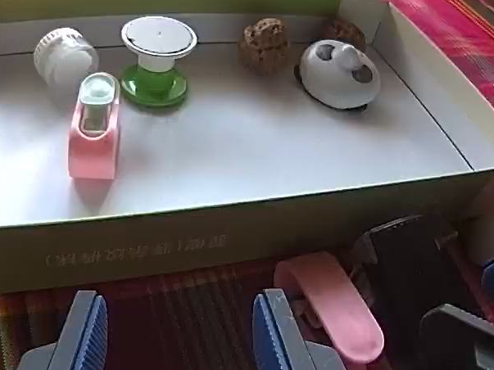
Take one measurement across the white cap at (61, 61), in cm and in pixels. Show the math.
True span ≈ 2.6 cm
Edges: (43, 80), (85, 39)
Apparent span = √((85 - 43)² + (80 - 39)²) = 59 px
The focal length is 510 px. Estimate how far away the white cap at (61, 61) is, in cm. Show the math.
Distance = focal length · true span / apparent span = 510 · 2.6 / 59 = 22.5 cm
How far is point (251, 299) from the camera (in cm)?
17.4
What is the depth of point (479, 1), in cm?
43.6
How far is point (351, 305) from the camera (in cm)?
15.1
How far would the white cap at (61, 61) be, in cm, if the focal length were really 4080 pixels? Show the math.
Distance = focal length · true span / apparent span = 4080 · 2.6 / 59 = 179.8 cm
